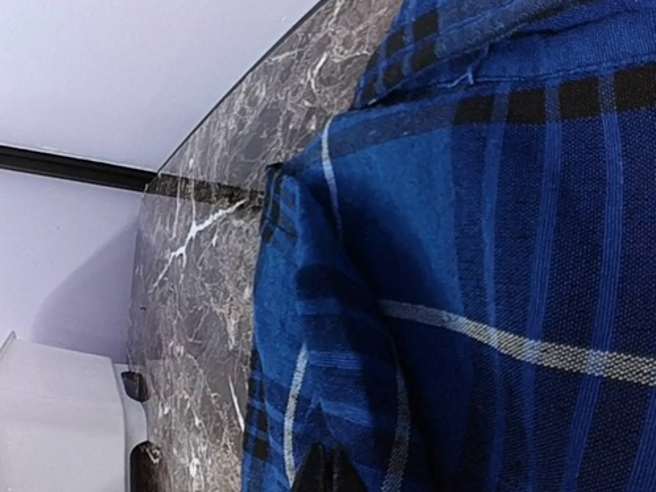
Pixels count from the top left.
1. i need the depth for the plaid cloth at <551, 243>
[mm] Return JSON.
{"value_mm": 64}
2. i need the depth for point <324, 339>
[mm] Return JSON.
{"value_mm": 99}
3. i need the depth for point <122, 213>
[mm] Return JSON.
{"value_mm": 653}
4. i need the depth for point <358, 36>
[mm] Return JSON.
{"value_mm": 145}
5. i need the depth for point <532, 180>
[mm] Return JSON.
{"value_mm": 67}
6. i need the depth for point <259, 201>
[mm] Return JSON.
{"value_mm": 202}
